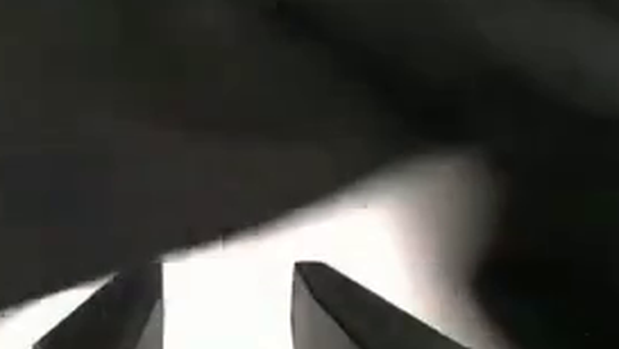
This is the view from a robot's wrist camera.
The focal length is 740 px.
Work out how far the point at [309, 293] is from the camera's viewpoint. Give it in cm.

9.5

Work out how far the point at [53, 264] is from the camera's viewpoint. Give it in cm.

15.5

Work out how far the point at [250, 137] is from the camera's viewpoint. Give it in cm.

17.6

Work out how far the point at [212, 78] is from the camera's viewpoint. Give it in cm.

17.2

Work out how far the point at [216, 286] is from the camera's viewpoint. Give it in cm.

18.3

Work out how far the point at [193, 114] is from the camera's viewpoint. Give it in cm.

17.1

